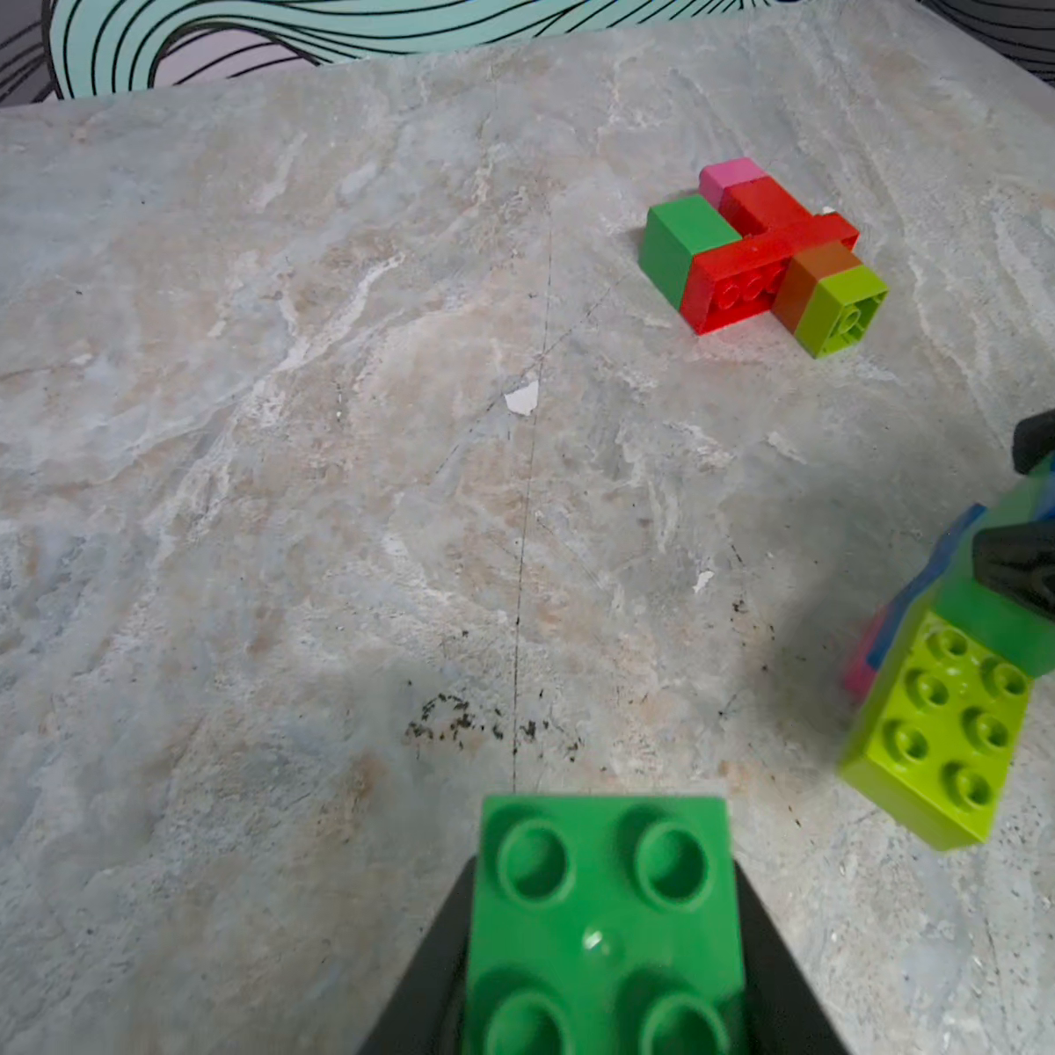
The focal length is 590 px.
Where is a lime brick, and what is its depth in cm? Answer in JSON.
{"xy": [936, 727], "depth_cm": 15.2}
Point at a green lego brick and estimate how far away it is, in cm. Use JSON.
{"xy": [602, 964], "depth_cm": 6.7}
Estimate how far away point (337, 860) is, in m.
0.175
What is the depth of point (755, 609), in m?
0.229
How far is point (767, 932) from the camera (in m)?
0.073
